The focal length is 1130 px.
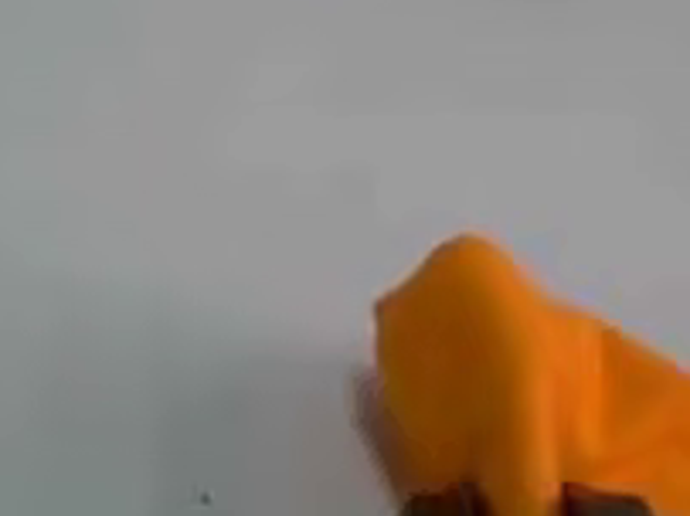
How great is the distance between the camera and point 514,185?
36.9 cm

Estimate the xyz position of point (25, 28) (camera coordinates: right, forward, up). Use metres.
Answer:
(-0.088, 0.324, 0.064)

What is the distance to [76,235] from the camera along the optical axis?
27.1 centimetres

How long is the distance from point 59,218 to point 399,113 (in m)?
0.136

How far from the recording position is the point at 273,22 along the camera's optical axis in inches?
15.03

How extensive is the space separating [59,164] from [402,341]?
9.7 centimetres

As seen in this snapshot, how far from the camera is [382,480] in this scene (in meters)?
0.255

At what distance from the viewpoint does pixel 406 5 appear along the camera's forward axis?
432mm

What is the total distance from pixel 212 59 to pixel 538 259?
11.8 centimetres

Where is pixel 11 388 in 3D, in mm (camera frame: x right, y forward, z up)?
(-66, 232, -26)

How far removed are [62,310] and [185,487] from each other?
5.0cm

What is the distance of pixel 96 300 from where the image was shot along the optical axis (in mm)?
258

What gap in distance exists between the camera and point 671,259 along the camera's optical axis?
37.2 cm

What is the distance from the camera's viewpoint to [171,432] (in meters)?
0.239

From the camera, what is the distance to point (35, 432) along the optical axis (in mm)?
226

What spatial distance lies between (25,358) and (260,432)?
0.051 metres

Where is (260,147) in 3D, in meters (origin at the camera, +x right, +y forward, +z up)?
(-0.023, 0.326, 0.032)
